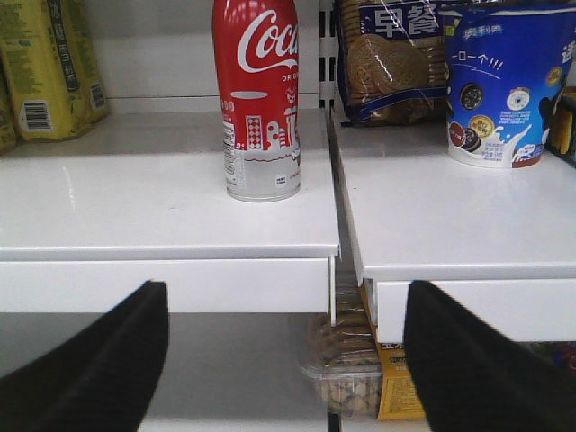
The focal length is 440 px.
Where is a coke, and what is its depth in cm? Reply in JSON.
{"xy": [255, 31], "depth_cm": 24.6}
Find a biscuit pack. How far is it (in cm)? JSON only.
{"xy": [50, 67], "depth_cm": 42.3}
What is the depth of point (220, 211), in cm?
28.0
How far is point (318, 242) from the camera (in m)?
0.24
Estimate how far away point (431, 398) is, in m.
0.10
